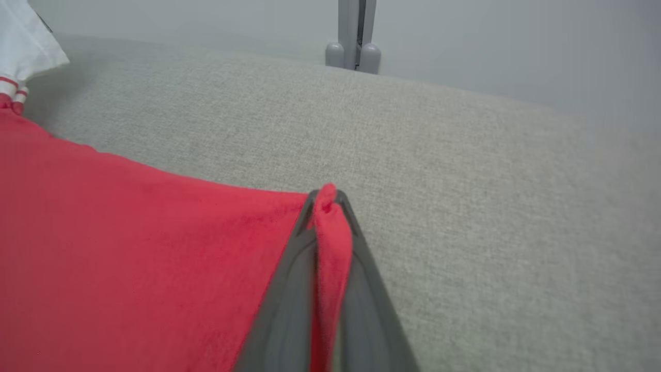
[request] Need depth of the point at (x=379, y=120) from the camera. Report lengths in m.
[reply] 0.185
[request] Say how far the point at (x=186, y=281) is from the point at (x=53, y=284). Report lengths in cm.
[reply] 6.3
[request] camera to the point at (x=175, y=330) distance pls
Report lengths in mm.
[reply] 102
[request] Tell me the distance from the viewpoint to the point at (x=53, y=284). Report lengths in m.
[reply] 0.110
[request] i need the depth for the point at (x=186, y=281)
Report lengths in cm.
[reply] 11.3
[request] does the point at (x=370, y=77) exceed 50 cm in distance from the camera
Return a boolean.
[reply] false
